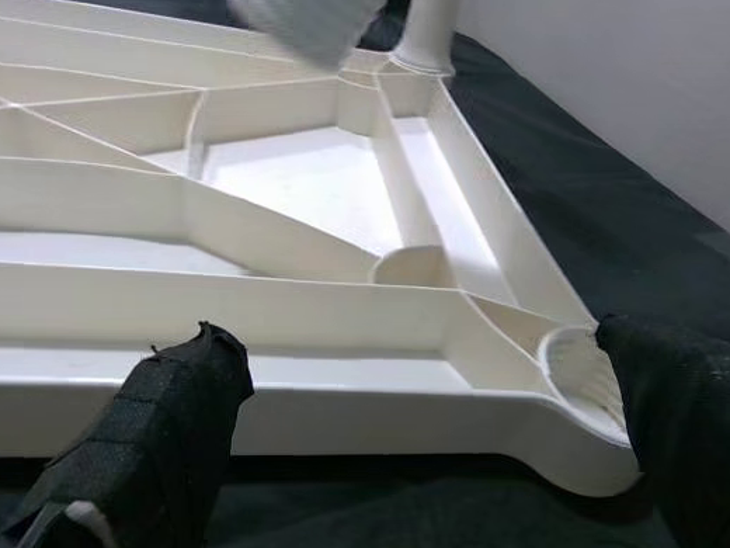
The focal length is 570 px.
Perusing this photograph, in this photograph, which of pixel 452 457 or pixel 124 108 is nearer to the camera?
pixel 452 457

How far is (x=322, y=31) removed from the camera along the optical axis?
199mm

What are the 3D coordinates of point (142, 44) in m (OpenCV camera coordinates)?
(-0.143, -0.147, 0.376)

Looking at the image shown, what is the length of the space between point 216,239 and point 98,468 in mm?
195

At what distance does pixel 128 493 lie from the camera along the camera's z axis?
62 millimetres

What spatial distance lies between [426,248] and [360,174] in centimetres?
11.6

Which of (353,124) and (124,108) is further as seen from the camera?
(353,124)

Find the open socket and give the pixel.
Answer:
[584,378]

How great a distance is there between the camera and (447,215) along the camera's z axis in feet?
1.07

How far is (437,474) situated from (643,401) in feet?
0.40

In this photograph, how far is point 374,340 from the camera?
22.0 centimetres

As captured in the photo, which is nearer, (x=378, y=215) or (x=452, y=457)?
(x=452, y=457)

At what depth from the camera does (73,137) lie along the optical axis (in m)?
0.27

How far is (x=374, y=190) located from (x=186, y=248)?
0.12 m

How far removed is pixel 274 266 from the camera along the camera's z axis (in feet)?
0.80

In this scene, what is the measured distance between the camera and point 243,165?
328 mm

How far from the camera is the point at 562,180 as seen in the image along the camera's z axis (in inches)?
16.57

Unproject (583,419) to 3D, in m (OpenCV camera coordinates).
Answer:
(0.069, 0.046, 0.175)
